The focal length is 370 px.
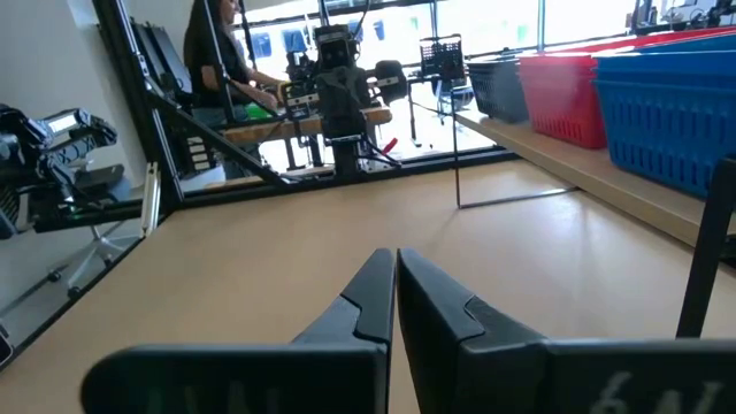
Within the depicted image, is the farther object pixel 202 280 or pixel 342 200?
pixel 342 200

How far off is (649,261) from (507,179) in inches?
11.28

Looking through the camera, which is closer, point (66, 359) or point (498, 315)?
point (498, 315)

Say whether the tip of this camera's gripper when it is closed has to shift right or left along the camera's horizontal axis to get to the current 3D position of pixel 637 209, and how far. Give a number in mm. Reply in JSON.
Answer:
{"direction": "right", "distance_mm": 138}

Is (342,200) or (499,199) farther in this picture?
(342,200)

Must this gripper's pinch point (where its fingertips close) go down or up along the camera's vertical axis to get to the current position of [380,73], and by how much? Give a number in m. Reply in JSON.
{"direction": "up", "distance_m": 0.221}

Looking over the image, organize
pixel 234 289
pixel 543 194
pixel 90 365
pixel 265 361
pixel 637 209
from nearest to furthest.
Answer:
1. pixel 265 361
2. pixel 637 209
3. pixel 90 365
4. pixel 234 289
5. pixel 543 194

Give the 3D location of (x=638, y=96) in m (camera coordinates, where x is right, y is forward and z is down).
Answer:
(0.161, 0.222, -0.067)

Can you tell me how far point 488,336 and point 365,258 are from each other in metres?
0.413

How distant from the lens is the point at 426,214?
56.6 centimetres

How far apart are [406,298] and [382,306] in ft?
0.070

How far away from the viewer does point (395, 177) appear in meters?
0.736

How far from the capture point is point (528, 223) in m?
0.497

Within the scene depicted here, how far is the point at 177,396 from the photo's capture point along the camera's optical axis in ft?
0.114

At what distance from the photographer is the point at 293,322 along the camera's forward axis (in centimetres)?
37.3

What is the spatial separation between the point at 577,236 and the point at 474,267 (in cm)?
14.1

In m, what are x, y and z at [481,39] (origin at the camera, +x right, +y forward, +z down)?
(1.033, 3.437, -1.553)

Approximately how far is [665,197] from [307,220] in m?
0.478

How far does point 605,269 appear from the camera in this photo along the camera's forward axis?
385 millimetres

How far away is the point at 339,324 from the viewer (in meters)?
0.064

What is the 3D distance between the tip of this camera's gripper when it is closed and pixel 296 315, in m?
0.301

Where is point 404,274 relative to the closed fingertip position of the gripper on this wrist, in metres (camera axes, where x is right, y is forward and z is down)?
(-0.002, -0.018, -0.003)

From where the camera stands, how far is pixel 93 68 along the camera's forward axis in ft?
9.217

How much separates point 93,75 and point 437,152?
10.331 ft

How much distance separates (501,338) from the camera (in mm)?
60

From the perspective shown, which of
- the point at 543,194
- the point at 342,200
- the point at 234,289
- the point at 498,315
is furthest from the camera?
the point at 342,200

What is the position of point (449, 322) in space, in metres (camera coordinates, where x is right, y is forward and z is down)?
(0.014, 0.066, 0.020)
